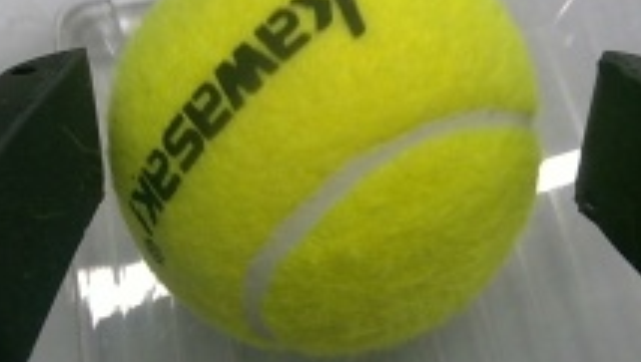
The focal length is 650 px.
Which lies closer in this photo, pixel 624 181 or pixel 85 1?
pixel 624 181

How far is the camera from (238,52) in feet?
0.248

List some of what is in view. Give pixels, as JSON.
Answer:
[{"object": "yellow ball", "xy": [324, 136]}]

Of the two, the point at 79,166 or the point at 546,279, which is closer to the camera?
the point at 79,166

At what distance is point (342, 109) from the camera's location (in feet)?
0.241

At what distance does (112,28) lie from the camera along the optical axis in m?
0.156

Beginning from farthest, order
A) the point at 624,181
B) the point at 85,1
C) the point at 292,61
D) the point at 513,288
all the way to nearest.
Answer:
the point at 85,1, the point at 513,288, the point at 624,181, the point at 292,61

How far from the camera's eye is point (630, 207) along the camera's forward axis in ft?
0.310

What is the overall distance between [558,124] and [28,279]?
0.111 meters

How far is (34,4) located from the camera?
6.27 inches

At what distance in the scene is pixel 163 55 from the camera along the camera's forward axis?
0.265ft

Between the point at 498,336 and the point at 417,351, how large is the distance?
0.63 inches

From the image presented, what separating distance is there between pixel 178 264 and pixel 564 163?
0.090 m

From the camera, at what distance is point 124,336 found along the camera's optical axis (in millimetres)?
129

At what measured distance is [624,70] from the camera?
0.094 meters

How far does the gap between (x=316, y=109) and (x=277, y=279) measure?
22 millimetres

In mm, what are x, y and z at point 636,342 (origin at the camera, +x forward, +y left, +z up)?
(128, -60, -31)

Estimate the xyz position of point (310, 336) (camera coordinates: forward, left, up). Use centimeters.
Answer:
(8.6, 0.1, -2.0)
